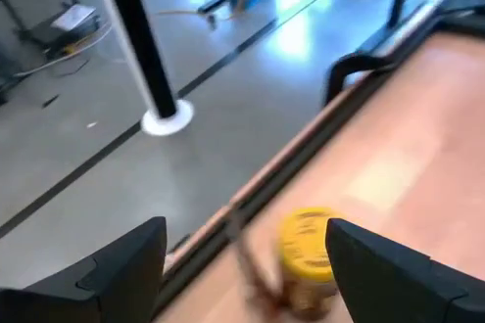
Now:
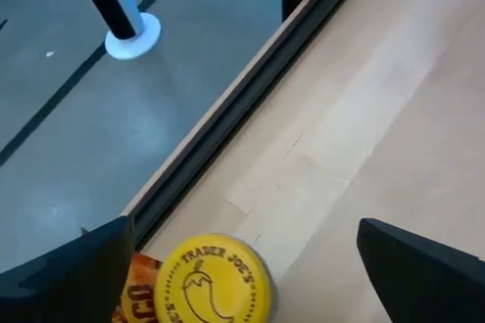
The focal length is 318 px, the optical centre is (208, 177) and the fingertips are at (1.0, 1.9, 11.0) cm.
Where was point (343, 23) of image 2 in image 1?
[369, 113]
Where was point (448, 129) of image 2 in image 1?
[458, 189]
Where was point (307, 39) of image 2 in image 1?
[339, 124]
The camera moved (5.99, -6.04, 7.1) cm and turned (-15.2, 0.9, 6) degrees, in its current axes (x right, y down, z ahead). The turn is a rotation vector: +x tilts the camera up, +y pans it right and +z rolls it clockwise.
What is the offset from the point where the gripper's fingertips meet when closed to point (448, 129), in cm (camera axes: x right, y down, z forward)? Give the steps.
Same point in image 1: (458, 189)
Lens distortion: small
Without the rotation = (458, 189) rotated by (15.2, -0.9, -6) degrees = (454, 77)
Shift in y = 77 - 129 = -52 px
Pixels from centre = 77 - 177 = -100 px
Depth = (focal length · move down - pixels from centre · move ahead) / shift = (318 · (-6.04) - (-100) · 7.1) / (-52) = (-1920.72 - (-710)) / (-52) = -1210.72 / (-52) = 23.3 cm
Right of the camera ≈ 17.8 cm
Down from the camera ≈ -3.5 cm
Offset = (right, down, depth) - fingertips = (17.8, -3.5, 23.3) - (1.0, 1.9, 11.0) = (16.8, -5.4, 12.3) cm
Between the fingers? no
